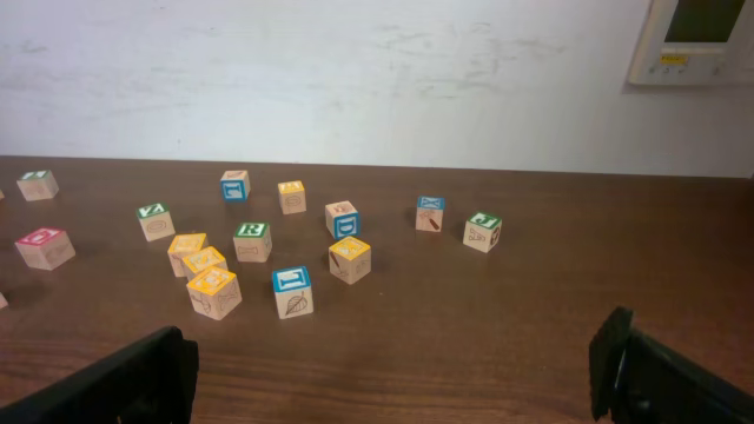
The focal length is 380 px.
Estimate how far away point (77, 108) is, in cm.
60.6
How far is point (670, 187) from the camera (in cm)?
56.4
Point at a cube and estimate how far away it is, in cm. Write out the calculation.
Position in the image: (45, 247)
Edge pixels: (36, 231), (55, 266)
Apparent span = sqrt((55 - 36)^2 + (266 - 231)^2) = 40 px
Physical span: about 4.1 cm
Depth = focal length * physical span / apparent span = 380 * 4.1 / 40 = 38.9 cm
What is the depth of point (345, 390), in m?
0.27
